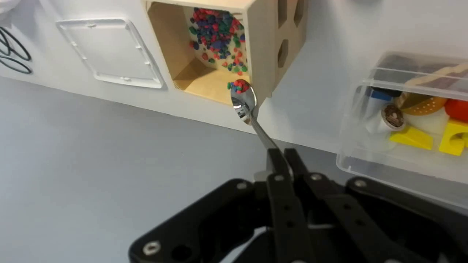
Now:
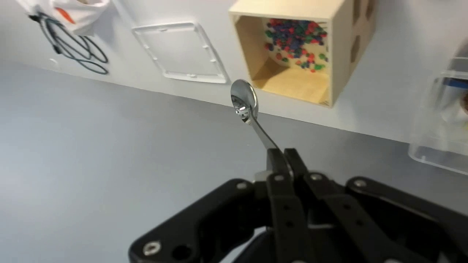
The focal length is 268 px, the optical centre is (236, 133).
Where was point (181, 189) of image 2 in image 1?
[105, 204]
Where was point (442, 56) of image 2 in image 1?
[364, 68]
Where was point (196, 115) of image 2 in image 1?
[131, 123]
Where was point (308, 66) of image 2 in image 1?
[234, 68]
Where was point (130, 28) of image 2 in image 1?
[54, 21]
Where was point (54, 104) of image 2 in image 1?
out of view
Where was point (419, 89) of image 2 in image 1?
[346, 101]
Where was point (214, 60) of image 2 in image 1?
[148, 62]
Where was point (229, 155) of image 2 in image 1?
[162, 166]
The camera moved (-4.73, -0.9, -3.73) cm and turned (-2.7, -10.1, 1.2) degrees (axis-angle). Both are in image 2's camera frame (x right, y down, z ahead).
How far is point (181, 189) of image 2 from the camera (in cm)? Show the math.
In image 1: (105, 204)
Lens distortion: small
Corrected for the turn = (105, 204) rotated by (2.7, 10.1, -1.2) degrees = (162, 189)
Parallax in x = 162 − 181 = -19 px
Pixels from centre = 162 − 236 = -74 px
Depth = (focal length × move right − pixels from centre × move ahead) ÷ parallax = (268 × (-4.73) − (-74) × (-3.73)) ÷ (-19) = (-1267.64 − 276.02) ÷ (-19) = -1543.66 ÷ (-19) = 81.2 cm
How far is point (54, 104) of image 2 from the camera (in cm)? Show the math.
In image 1: out of view, so can't triangulate
Depth ≈ 163.4 cm
